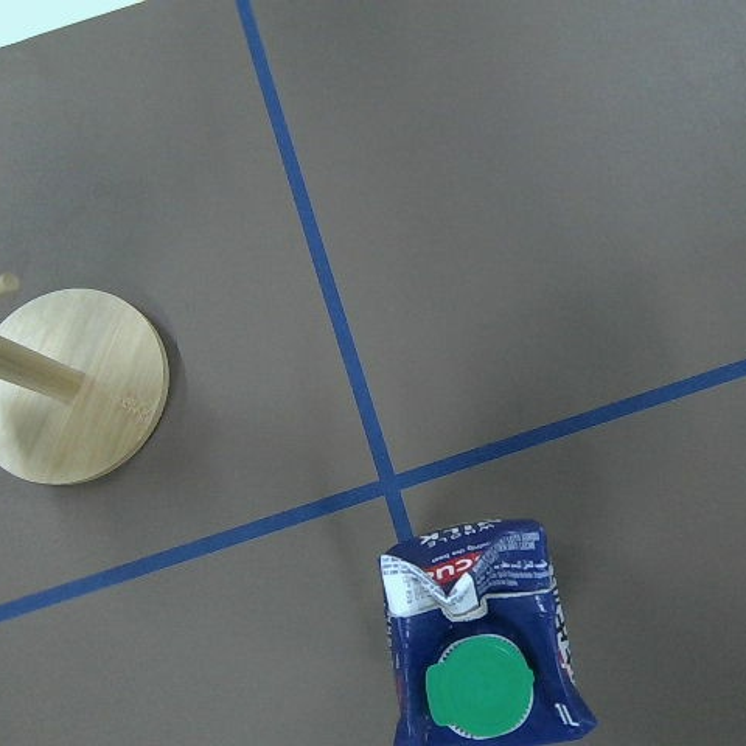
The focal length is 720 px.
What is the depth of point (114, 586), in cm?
44.3
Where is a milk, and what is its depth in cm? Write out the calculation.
Location: (481, 616)
Edge pixels: (390, 643), (567, 629)
Size in pixels = sqrt((567 - 390)^2 + (643 - 629)^2) = 178 px
Real size: about 6.1 cm
Depth = focal length * real size / size in pixels = 720 * 6.1 / 178 = 24.7 cm
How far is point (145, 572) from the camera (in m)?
0.444
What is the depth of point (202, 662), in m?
0.431
